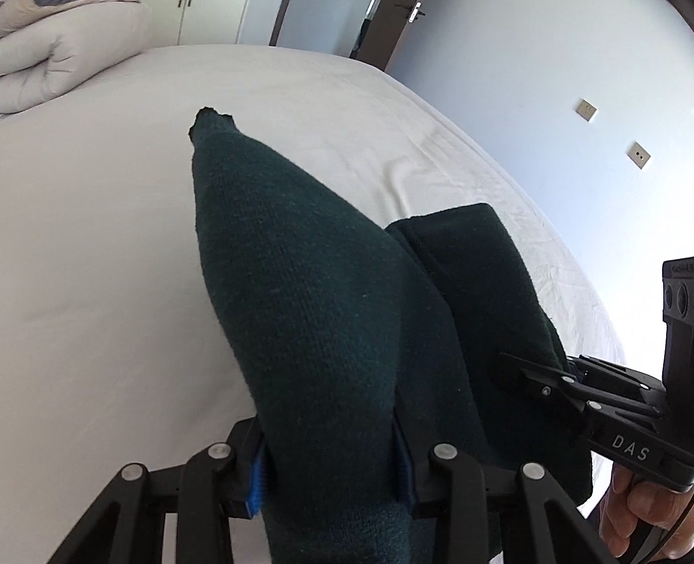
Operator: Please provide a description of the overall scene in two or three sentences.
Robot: A black gripper at the bottom of the view holds a dark green piece of fabric above a large surface covered with a white sheet. At the right, a person's hand is visible beside a second black device, marked "DAS", which is also at the fabric. In the background there are bundled pale bedding, white cabinet doors, a dark door and a pale wall with two wall plates.
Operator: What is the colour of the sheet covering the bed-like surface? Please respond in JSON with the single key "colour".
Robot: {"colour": "white"}
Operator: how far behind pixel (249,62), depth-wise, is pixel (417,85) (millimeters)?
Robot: 977
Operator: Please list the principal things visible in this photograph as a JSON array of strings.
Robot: ["dark green fabric item", "white sheet", "bundled pale bedding", "black gripper jaws", "black device marked DAS", "human hand", "wall plates", "pale wall", "dark door", "white cabinet doors"]
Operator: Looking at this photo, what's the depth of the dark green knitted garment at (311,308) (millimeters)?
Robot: 91
